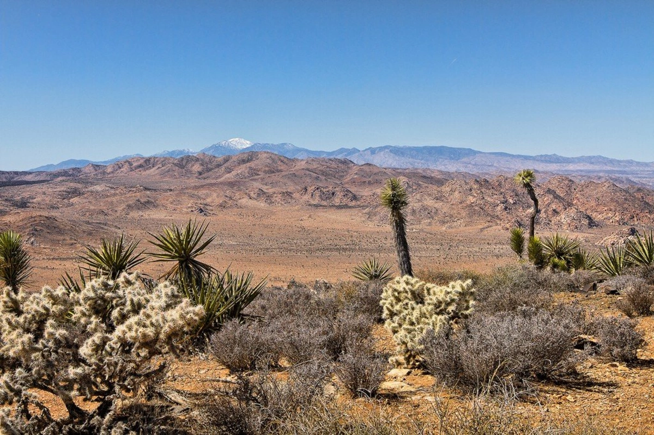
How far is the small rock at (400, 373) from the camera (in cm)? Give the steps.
Edge pixels: (387, 373), (410, 373)
Physical size ≈ 30.4 cm
Apparent size = 410 − 387 = 23 px
Focal length ≈ 430 px
Depth = focal length × physical size ÷ apparent size = 430 × 30.4 ÷ 23 = 568.3 cm
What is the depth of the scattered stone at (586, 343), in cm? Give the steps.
Edge pixels: (572, 344), (599, 341)
Physical size ≈ 36.6 cm
Apparent size = √((599 − 572)² + (344 − 341)²) = 27 px
Depth = focal length × physical size ÷ apparent size = 430 × 36.6 ÷ 27 = 582.9 cm
